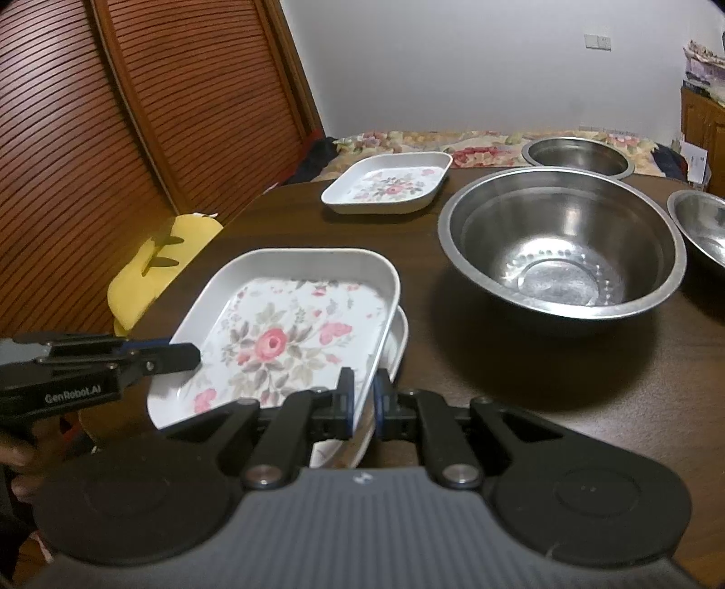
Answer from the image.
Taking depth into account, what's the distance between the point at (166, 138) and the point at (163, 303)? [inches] around 26.9 in
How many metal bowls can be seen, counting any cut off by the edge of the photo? Three
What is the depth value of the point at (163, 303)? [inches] around 14.5 in
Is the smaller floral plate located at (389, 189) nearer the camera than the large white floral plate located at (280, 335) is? no
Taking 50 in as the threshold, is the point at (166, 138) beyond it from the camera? no
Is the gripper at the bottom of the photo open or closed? Closed
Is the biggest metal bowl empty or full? It is empty
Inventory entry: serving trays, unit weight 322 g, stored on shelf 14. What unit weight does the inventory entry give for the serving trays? 322 g
